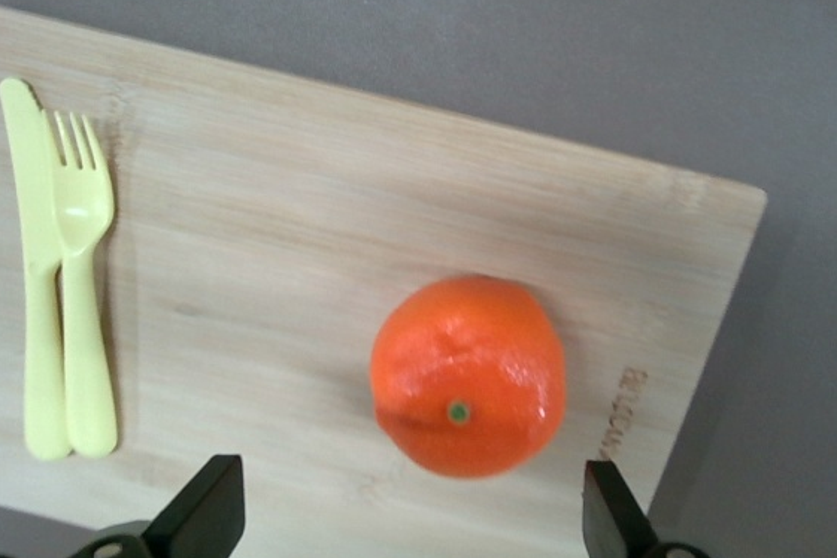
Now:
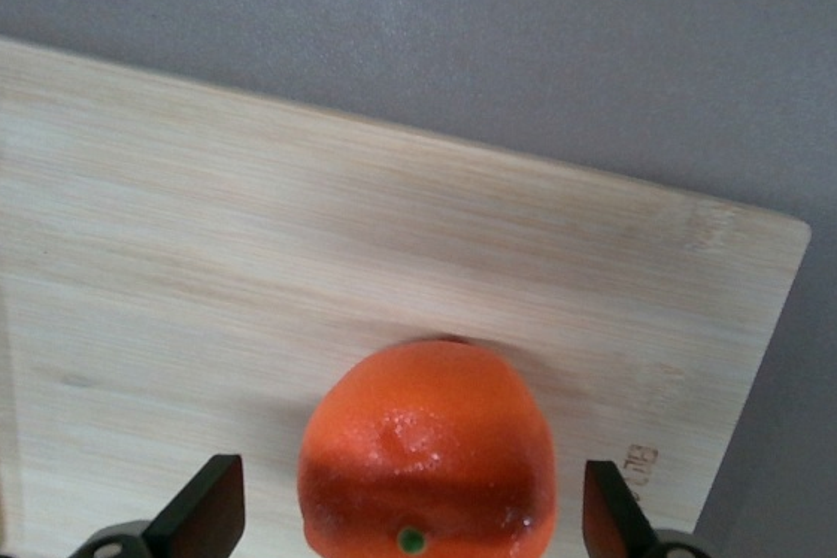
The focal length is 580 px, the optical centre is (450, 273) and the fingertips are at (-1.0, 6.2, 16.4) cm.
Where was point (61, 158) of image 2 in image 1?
[187, 133]
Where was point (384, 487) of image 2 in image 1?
[438, 372]
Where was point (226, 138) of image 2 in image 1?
[315, 118]
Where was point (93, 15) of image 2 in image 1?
[213, 24]
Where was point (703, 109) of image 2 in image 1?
[685, 102]
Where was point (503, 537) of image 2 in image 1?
[525, 416]
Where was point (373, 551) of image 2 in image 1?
[429, 420]
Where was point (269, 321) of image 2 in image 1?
[341, 263]
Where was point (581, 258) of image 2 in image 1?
[587, 216]
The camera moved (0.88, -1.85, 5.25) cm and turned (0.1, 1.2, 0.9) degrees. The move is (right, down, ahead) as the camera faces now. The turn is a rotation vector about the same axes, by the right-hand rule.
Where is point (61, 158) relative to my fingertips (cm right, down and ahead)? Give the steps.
In image 1: (187, 133)
Lens distortion: small
Without the rotation = (187, 133) rotated by (-0.1, -1.2, -0.9) degrees = (170, 137)
Parallax in x = 170 − 61 = 109 px
Pixels from centre = 170 − 450 = -280 px
Depth = (focal length × move right − pixels from centre × move ahead) / parallax = (580 × 0.88 − (-280) × 5.25) / 109 = (510.4 − (-1470)) / 109 = 1980.4 / 109 = 18.2 cm
Right of the camera = (x − centre x) × depth / focal length = (61 − 450) × 18.2 / 580 = -12.2 cm
Down from the camera = (y − centre y) × depth / focal length = (158 − 273) × 18.2 / 580 = -3.6 cm
From the fingertips = (right, down, depth) − fingertips = (-12.2, -3.6, 18.2) − (-1.0, 6.2, 16.4) = (-11.2, -9.8, 1.8) cm
Between the fingers? no
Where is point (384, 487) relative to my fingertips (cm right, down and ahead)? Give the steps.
In image 1: (438, 372)
Lens distortion: small
Without the rotation = (438, 372) rotated by (-0.1, -1.2, -0.9) degrees = (427, 373)
Parallax in y = 373 − 487 = -114 px
Pixels from centre = 373 − 273 = 100 px
Depth = (focal length × move down − pixels from centre × move ahead) / parallax = (580 × (-1.85) − 100 × 5.25) / (-114) = (-1073 − 525) / (-114) = -1598 / (-114) = 14.0 cm
Right of the camera = (x − centre x) × depth / focal length = (384 − 450) × 14.0 / 580 = -1.6 cm
Down from the camera = (y − centre y) × depth / focal length = (487 − 273) × 14.0 / 580 = 5.2 cm
From the fingertips = (right, down, depth) − fingertips = (-1.6, 5.2, 14.0) − (-1.0, 6.2, 16.4) = (-0.6, -1.0, -2.4) cm
Between the fingers? maybe
